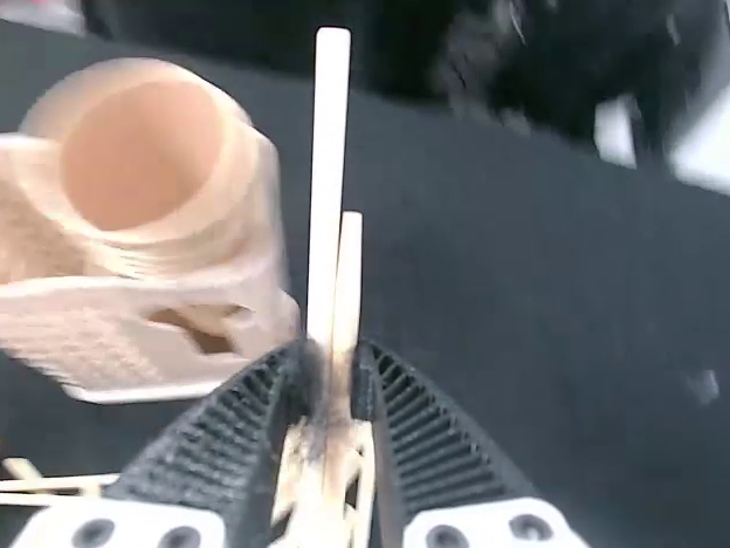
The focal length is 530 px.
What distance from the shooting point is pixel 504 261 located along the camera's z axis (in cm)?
37.8

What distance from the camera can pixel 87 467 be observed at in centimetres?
31.2

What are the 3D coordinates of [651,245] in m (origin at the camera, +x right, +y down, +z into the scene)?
(0.206, -0.021, 0.387)

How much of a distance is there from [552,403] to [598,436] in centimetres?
3.2

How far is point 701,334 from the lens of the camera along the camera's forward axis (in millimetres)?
360

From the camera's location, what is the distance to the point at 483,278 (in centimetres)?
37.2

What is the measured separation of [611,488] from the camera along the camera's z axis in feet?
1.04

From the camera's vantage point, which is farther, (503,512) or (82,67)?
(82,67)

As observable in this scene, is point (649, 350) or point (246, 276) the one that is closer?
point (246, 276)

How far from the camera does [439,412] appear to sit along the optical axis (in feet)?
0.33

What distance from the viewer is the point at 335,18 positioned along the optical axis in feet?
2.31

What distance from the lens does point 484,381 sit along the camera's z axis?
0.34 meters

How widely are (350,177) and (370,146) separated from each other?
0.03 metres

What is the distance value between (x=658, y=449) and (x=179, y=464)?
32.7 centimetres

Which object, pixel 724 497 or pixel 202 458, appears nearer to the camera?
pixel 202 458

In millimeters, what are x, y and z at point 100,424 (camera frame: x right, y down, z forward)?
(-160, 91, 321)

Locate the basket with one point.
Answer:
(118,301)

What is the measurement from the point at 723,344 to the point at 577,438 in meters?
0.12
